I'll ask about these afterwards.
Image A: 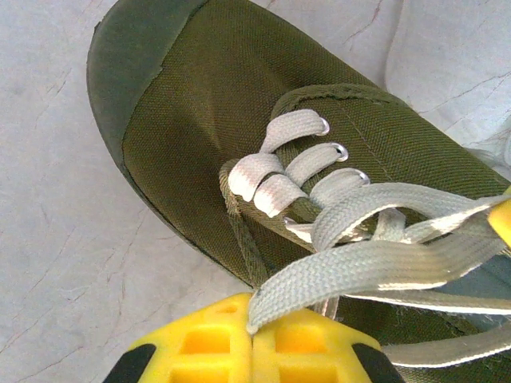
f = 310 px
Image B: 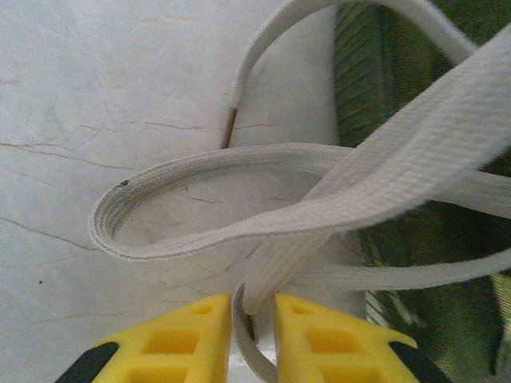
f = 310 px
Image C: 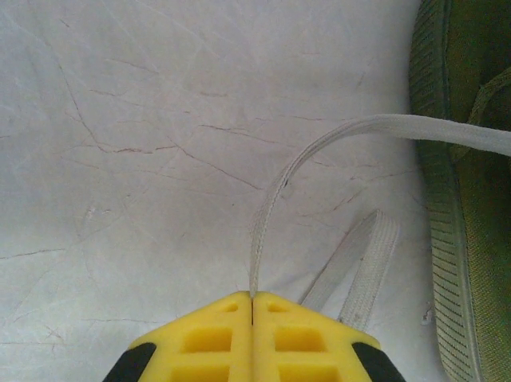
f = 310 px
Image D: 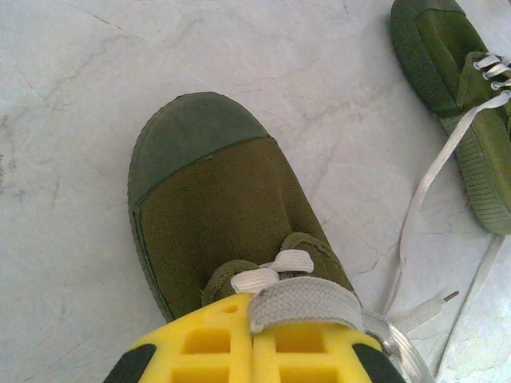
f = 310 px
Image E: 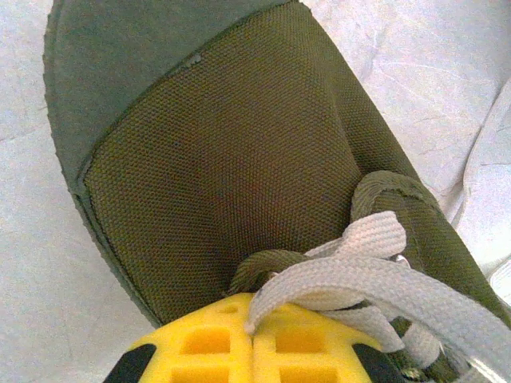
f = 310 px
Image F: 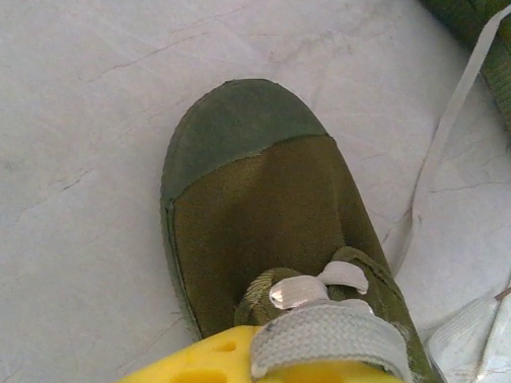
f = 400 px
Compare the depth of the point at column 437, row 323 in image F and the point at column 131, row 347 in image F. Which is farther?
the point at column 437, row 323 in image F
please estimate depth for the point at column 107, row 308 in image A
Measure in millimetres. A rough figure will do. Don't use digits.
one hundred sixty-five millimetres
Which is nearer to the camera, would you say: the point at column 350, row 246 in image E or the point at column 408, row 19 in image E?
the point at column 350, row 246 in image E
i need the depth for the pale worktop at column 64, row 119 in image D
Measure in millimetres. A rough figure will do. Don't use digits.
one hundred seventy-three millimetres
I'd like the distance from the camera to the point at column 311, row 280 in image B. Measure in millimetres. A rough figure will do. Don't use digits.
ninety-three millimetres
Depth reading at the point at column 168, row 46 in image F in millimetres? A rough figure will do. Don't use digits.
two hundred nineteen millimetres
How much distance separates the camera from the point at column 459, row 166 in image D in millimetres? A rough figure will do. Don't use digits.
three hundred millimetres
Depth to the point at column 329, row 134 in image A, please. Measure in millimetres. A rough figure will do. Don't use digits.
one hundred eight millimetres
